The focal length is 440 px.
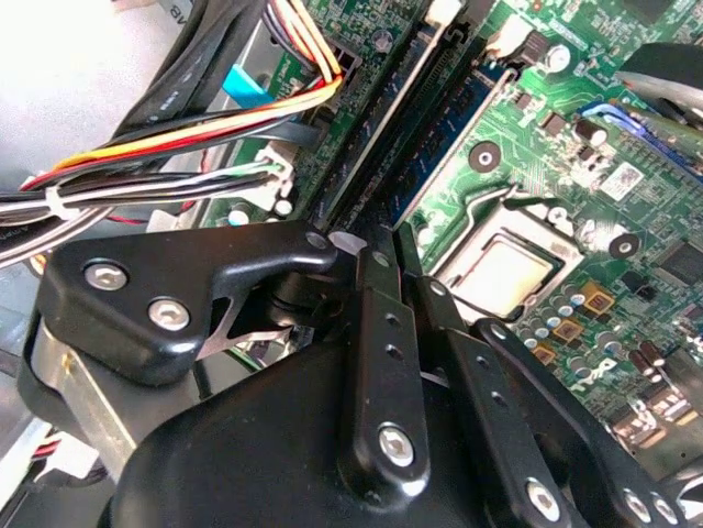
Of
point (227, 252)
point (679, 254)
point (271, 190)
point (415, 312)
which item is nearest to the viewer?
point (227, 252)

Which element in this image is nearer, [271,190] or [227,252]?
[227,252]

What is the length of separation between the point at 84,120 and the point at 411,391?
0.552 ft

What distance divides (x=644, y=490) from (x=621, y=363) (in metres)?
0.156

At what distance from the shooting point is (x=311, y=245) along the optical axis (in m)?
0.115

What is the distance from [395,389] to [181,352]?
36 millimetres

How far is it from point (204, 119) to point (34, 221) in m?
0.057

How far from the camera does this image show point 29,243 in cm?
11.8

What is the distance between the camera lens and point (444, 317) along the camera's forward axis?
4.54 inches

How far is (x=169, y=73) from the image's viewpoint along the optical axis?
0.095 m

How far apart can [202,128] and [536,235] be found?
131 mm

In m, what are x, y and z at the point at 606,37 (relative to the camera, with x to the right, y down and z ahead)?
(0.084, -0.072, 0.140)

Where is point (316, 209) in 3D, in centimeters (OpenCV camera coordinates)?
(-1.2, -1.9, 15.9)

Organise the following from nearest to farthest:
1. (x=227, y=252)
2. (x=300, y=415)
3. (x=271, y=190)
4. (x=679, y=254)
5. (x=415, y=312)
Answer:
(x=300, y=415)
(x=227, y=252)
(x=415, y=312)
(x=271, y=190)
(x=679, y=254)

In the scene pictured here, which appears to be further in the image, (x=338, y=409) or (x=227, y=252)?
(x=227, y=252)

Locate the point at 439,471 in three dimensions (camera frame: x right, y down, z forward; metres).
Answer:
(0.015, 0.035, 0.072)

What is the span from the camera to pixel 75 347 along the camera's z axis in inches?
2.80

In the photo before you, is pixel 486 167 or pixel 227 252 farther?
pixel 486 167

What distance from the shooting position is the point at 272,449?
0.207 ft

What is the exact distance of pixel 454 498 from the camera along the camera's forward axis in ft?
0.223

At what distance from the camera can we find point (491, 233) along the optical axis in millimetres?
173

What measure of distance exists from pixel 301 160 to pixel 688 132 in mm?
116

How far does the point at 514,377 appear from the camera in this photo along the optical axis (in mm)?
108
